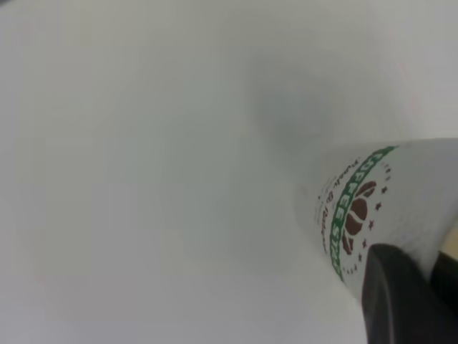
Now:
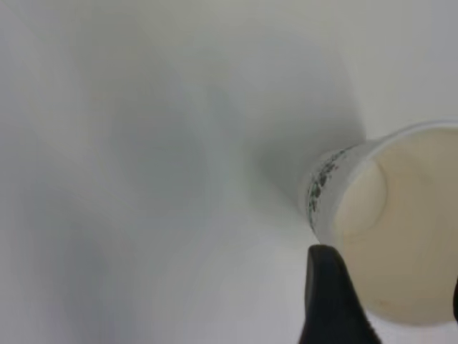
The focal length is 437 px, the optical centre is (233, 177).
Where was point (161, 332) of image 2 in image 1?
out of view
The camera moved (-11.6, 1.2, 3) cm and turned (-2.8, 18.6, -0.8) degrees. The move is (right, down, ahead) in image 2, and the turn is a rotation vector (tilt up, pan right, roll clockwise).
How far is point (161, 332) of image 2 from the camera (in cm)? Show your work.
Match in image 1: out of view, so can't triangulate
Depth ≈ 32.6 cm
